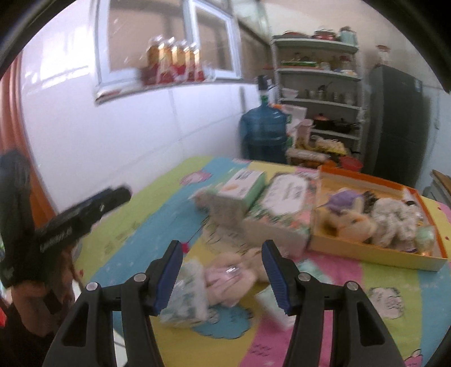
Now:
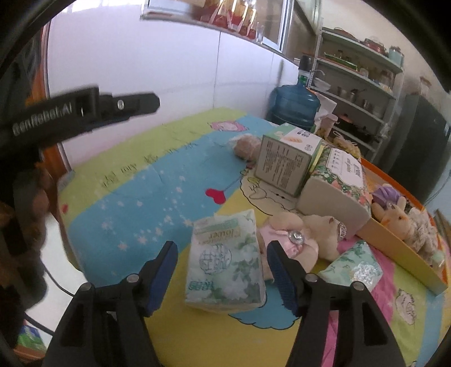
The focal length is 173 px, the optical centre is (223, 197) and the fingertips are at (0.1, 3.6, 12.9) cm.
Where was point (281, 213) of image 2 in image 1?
[221, 254]
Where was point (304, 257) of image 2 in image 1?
[238, 285]
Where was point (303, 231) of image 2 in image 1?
[242, 264]
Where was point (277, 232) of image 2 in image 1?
[217, 270]
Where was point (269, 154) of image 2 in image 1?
[214, 206]
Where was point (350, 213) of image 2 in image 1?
[286, 238]
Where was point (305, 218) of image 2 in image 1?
[246, 252]
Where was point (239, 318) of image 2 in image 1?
[199, 331]
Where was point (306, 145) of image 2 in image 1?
[241, 189]
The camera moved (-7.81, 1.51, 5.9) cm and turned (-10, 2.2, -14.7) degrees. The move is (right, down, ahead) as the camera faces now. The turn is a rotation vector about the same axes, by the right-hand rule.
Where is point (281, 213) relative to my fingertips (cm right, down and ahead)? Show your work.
Same point in image 1: (221, 254)
Lens distortion: small
Corrected for the turn = (221, 254) rotated by (10, -2.2, 14.7) degrees = (205, 219)
Disparity in x = 205 − 281 = -76 px
Pixels from centre = 205 − 223 = -18 px
Depth = (focal length × move right − pixels from centre × move ahead) ÷ disparity = (173 × (-7.81) − (-18) × 5.9) ÷ (-76) = (-1351.13 − (-106.2)) ÷ (-76) = -1244.93 ÷ (-76) = 16.4 cm
Right of the camera ≈ 5.7 cm
Down from the camera ≈ 1.6 cm
Offset = (right, down, depth) − fingertips = (5.7, 1.6, 16.4) − (0.1, 3.6, 12.9) = (5.6, -2.0, 3.5) cm
Is that point where the fingertips would close? no
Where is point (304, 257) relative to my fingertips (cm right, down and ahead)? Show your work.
Same point in image 1: (238, 285)
Lens distortion: too large to triangulate
Depth ≈ 12.7 cm
Right of the camera ≈ 6.7 cm
Down from the camera ≈ 5.0 cm
Offset = (right, down, depth) − fingertips = (6.7, 5.0, 12.7) − (0.1, 3.6, 12.9) = (6.6, 1.4, -0.2) cm
Is that point where the fingertips would close? no
